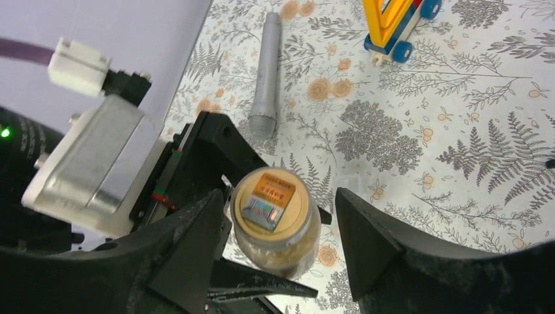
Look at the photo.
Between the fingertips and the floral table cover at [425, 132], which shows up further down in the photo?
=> The fingertips.
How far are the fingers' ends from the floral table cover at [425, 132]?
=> 28.2 cm.
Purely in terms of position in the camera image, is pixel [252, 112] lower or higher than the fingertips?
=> Higher.
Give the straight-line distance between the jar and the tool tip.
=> 2.8 cm.
